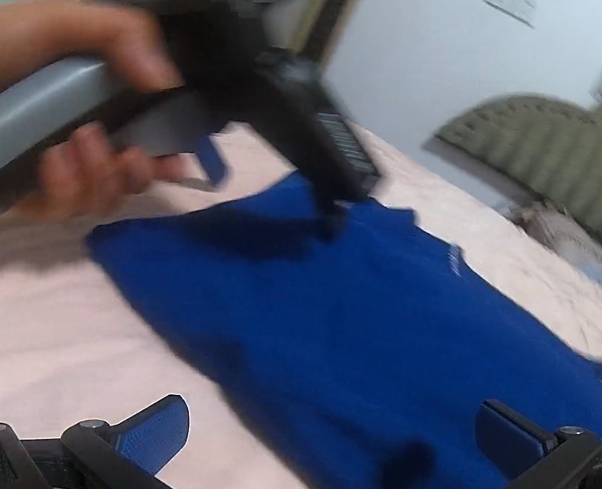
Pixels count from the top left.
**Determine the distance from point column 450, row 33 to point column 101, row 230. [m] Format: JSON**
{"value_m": 1.36}

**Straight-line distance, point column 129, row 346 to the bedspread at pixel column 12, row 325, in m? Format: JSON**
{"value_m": 0.05}

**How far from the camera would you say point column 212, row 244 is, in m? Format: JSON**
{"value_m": 0.25}

